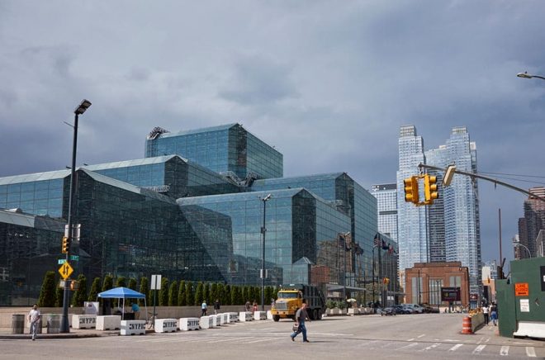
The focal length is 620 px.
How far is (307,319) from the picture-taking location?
5288cm

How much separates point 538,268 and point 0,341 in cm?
2431

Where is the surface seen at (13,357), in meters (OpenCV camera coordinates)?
(-7.77, 5.34, 18.59)

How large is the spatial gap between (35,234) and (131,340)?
49266mm

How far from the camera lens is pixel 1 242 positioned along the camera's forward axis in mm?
67500

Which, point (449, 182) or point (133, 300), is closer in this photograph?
point (449, 182)

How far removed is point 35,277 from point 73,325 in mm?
36370

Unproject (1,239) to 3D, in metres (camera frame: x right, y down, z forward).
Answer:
(-29.60, 6.44, 67.62)

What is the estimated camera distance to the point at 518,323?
30.2 m

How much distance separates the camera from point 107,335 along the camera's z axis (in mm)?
32125

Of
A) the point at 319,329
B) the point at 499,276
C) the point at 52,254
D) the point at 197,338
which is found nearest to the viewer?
the point at 197,338

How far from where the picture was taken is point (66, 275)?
32.4m

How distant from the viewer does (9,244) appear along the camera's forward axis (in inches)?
2699

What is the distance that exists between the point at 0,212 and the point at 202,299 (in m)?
26.3

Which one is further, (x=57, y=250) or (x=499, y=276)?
(x=57, y=250)

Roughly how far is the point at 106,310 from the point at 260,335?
1531 centimetres

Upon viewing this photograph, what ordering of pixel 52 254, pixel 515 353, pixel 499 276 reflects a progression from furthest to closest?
pixel 52 254
pixel 499 276
pixel 515 353

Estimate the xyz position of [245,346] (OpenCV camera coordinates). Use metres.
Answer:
(-1.07, 6.61, 24.61)

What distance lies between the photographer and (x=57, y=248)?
75312mm

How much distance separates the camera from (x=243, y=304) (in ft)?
230

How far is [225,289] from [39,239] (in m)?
23.5

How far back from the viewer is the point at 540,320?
28.6 m

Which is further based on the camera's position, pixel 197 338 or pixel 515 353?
pixel 197 338
